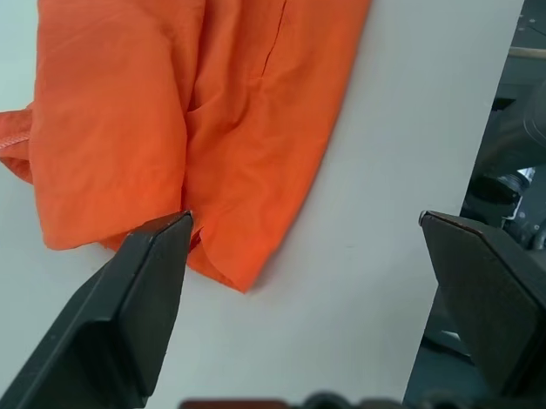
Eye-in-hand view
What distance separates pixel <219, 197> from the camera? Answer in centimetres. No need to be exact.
21
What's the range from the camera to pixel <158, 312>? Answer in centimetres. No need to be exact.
7
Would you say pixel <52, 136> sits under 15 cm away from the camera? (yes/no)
no
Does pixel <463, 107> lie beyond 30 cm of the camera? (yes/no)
no
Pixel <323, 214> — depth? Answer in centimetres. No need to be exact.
19
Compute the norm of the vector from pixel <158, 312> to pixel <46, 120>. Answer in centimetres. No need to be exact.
19
